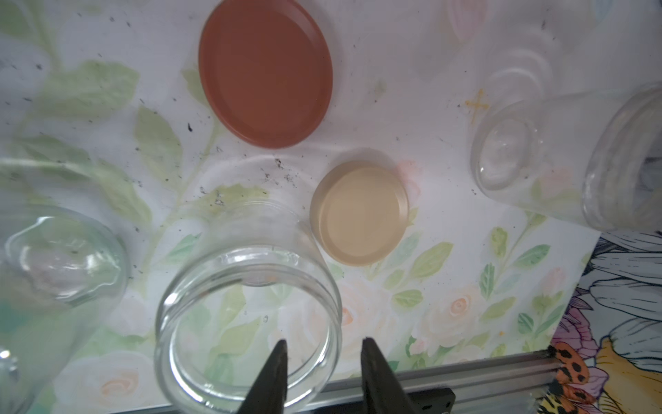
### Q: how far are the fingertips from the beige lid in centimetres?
11.7 centimetres.

